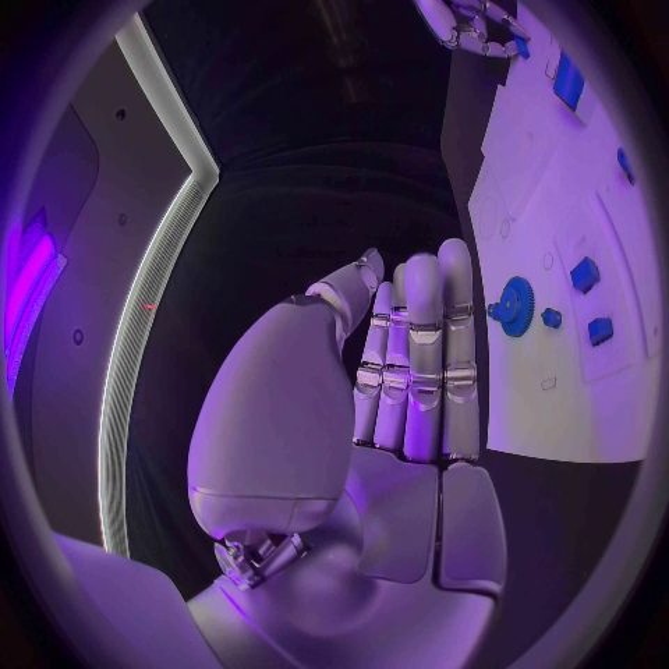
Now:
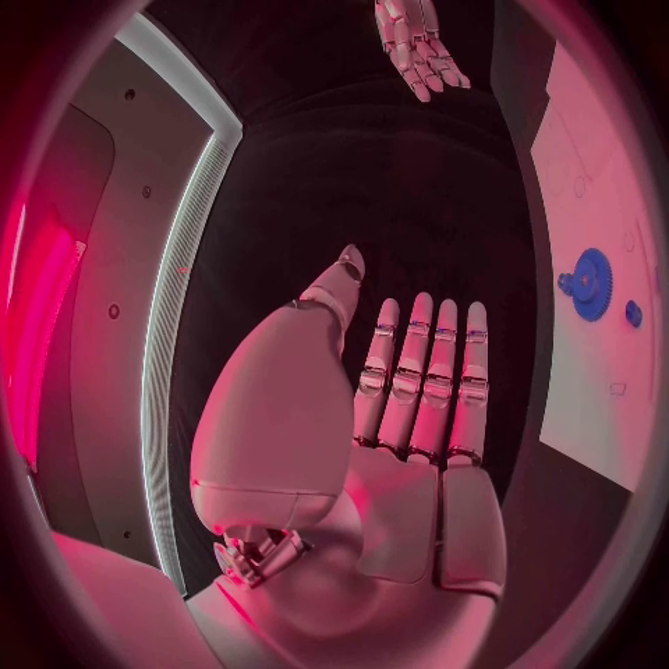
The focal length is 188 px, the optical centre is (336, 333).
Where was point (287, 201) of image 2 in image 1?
[255, 251]
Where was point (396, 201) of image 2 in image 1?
[353, 255]
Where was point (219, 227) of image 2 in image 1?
[188, 269]
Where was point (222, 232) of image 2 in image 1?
[190, 273]
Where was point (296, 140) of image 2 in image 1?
[267, 192]
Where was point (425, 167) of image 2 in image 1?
[381, 224]
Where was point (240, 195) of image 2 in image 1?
[211, 240]
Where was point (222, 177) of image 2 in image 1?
[195, 219]
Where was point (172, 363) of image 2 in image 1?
[131, 403]
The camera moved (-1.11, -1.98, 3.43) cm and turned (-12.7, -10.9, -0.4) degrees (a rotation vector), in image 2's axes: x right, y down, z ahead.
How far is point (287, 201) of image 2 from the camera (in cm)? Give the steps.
Match in image 1: (255, 251)
Lens distortion: too large to triangulate
Depth ≈ 76.8 cm
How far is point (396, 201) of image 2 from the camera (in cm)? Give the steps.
Match in image 1: (353, 255)
Lens distortion: too large to triangulate
Depth ≈ 52.9 cm
